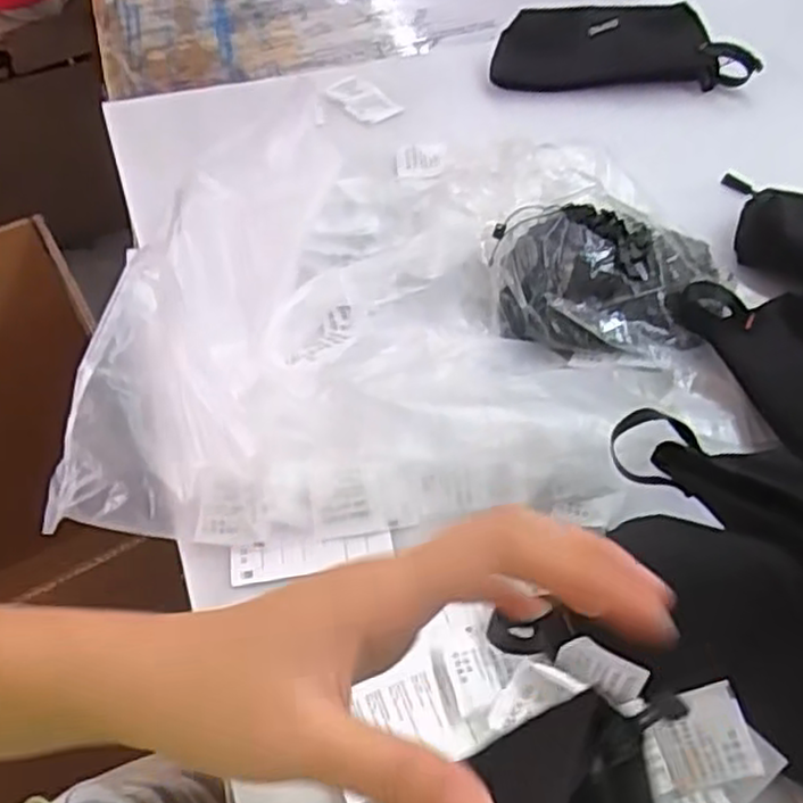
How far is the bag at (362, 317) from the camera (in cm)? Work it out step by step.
Edge pixels: (54, 470), (764, 434)
True span ≈ 45.0 cm
Span in the image = sqrt((764 - 54)^2 + (470 - 434)^2) = 711 px
Focal length ≈ 820 px
Depth = focal length * true span / span in the image = 820 * 45.0 / 711 = 51.9 cm
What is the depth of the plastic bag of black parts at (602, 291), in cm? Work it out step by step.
Edge pixels: (489, 264), (718, 277)
True span ≈ 14.7 cm
Span in the image = sqrt((718 - 489)^2 + (277 - 264)^2) = 229 px
Depth = focal length * true span / span in the image = 820 * 14.7 / 229 = 52.6 cm
